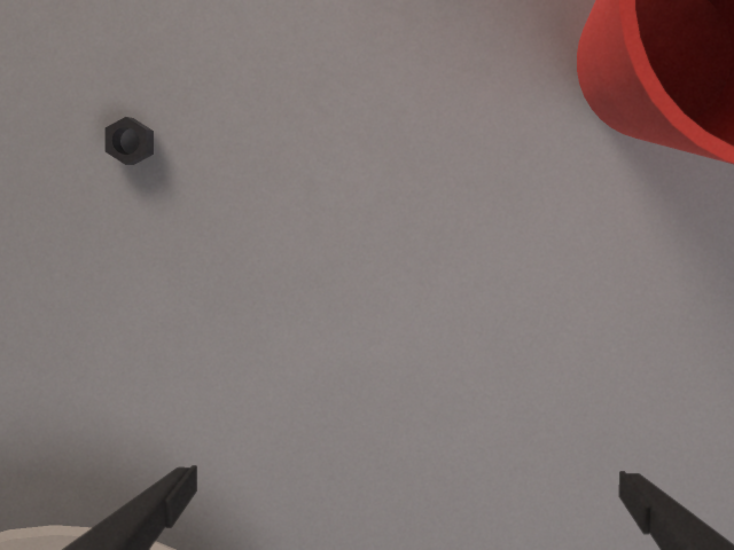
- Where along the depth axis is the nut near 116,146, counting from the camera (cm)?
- About 24.9 cm
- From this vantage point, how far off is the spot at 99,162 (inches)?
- About 10.0 in
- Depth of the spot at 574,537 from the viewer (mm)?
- About 259 mm
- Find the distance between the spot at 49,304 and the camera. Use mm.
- About 261 mm
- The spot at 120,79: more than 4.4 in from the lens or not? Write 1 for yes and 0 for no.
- 1
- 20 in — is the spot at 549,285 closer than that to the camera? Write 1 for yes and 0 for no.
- 1
